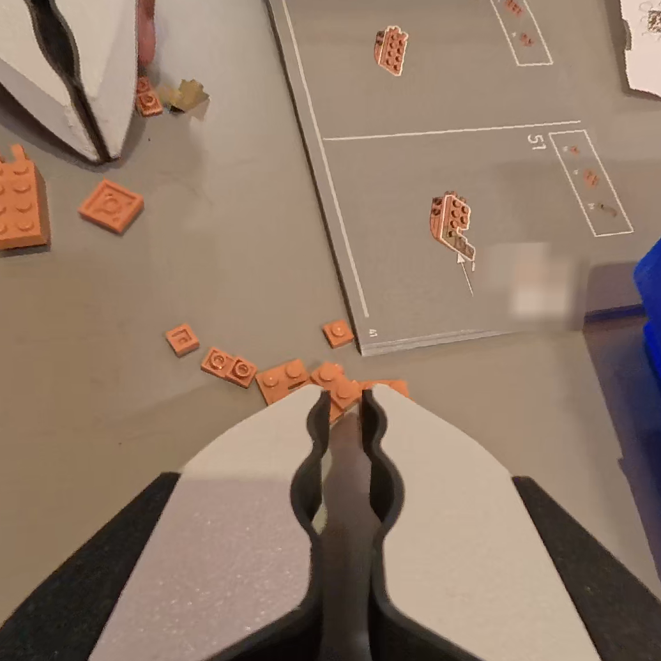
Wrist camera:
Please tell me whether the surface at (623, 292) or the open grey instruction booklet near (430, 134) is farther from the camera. the open grey instruction booklet near (430, 134)
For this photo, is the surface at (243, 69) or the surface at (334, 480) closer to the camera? the surface at (334, 480)
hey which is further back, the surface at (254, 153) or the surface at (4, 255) the surface at (254, 153)
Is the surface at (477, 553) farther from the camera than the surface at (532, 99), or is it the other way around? the surface at (532, 99)
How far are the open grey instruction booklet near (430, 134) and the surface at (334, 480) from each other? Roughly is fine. roughly 151 mm
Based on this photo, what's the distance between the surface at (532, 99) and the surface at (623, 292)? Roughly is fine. roughly 100 mm
